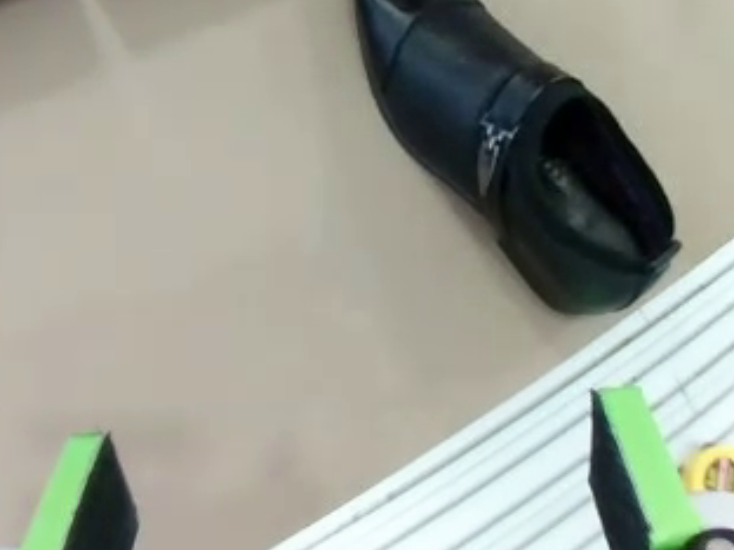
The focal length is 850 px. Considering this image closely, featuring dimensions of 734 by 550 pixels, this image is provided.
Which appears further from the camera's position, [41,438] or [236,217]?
[236,217]

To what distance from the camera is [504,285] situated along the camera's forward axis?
527mm

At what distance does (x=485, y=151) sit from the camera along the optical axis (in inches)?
18.54

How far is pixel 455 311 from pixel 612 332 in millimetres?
234

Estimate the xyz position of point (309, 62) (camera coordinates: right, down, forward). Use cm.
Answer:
(-3.6, -13.3, 52.1)

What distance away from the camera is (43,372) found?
0.455 meters

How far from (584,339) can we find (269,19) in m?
0.285

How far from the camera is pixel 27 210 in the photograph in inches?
18.35

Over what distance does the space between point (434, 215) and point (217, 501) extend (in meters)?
0.215

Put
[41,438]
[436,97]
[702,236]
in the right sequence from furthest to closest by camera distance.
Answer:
[702,236] → [436,97] → [41,438]

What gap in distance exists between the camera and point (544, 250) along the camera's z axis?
0.471 meters

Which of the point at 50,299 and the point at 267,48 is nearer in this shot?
the point at 50,299

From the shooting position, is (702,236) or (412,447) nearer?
(412,447)

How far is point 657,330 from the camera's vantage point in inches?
27.76

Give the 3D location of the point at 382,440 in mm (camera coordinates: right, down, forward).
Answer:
(9, 97, 493)

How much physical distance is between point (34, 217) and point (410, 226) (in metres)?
0.224

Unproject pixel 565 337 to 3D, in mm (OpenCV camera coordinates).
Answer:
(126, 41, 531)

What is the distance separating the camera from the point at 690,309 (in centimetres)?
71.6

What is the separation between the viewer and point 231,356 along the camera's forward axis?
48.1 centimetres

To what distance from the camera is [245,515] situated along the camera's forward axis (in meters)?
0.468

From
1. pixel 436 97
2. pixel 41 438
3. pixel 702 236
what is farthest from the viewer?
pixel 702 236

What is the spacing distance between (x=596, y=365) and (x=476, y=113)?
0.299 m

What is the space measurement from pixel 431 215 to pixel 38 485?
0.926 feet
